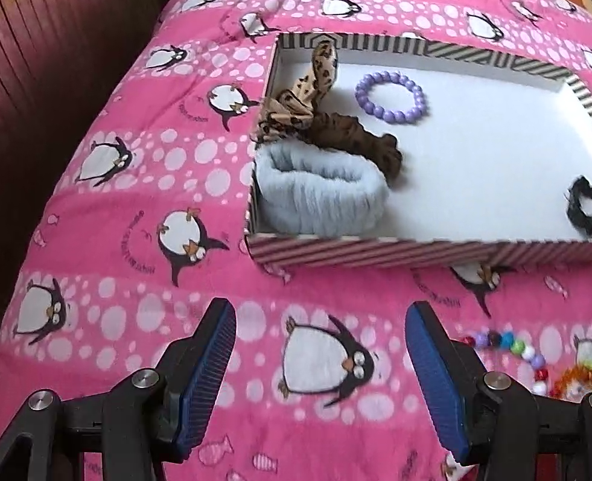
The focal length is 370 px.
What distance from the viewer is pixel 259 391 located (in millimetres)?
191

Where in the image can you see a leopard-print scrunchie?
(303, 96)

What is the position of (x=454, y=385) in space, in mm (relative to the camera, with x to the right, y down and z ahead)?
(36, 34, 76)

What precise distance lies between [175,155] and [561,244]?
28.5 cm

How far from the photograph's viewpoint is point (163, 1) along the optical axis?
581mm

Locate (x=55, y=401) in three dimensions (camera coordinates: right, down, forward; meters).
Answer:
(-0.056, 0.038, 0.067)

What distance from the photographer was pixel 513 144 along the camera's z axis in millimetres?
282

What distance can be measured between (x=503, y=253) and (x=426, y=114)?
15.3 cm

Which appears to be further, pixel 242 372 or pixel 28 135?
pixel 28 135

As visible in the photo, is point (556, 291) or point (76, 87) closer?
point (556, 291)

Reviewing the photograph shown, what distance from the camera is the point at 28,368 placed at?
187 mm

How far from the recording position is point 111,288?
0.219m

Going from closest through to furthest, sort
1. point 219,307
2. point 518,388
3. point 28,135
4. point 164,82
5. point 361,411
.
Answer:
point 518,388 → point 219,307 → point 361,411 → point 164,82 → point 28,135

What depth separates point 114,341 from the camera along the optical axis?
202 millimetres

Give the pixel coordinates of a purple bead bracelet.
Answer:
[391,97]

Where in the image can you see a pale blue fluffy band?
(317, 193)

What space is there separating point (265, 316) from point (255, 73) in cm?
23.6

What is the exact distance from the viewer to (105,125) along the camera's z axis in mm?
292

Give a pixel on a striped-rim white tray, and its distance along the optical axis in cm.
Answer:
(450, 249), 19.9 cm

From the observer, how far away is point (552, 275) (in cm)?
21.8

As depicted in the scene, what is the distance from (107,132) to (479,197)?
0.312 metres
